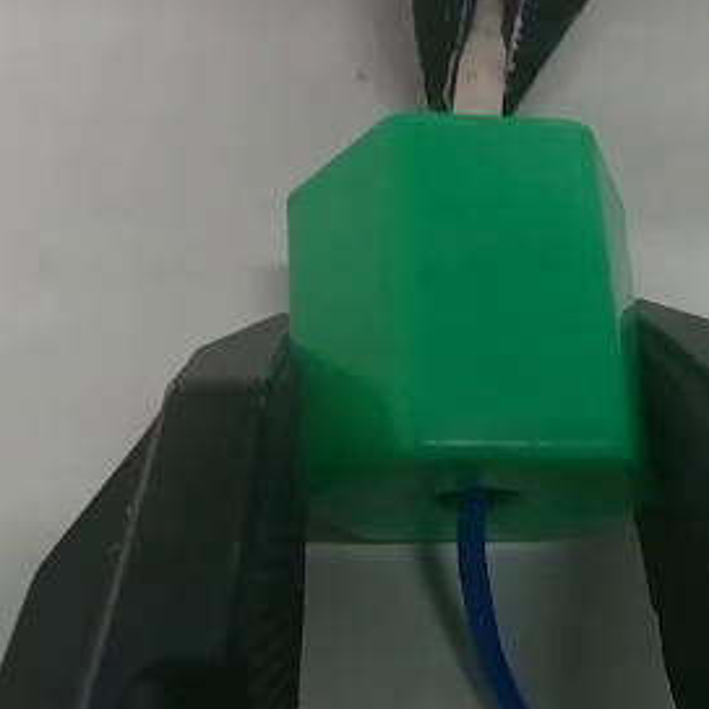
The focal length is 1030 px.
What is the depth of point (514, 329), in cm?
7.9
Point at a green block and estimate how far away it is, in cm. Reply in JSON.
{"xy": [457, 308], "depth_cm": 7.9}
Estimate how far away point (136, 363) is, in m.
0.102
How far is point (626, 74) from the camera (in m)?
0.121
